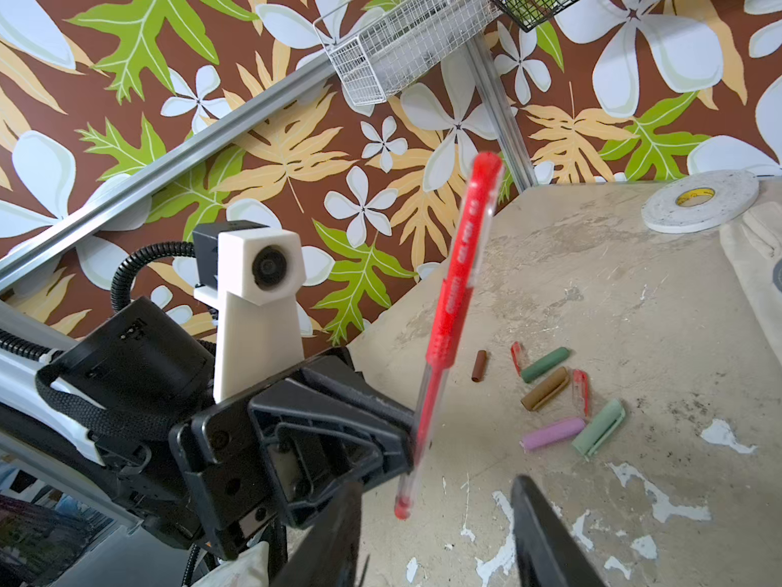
To reach the red pen seen at 489,167, the hand has to go right.
The fingertips would draw level with the red pen seen at 489,167 after a forward move of 31 mm.
In the wrist camera image, the vertical offset of the red pen seen at 489,167 from the gripper's pointing line is 78 mm up.
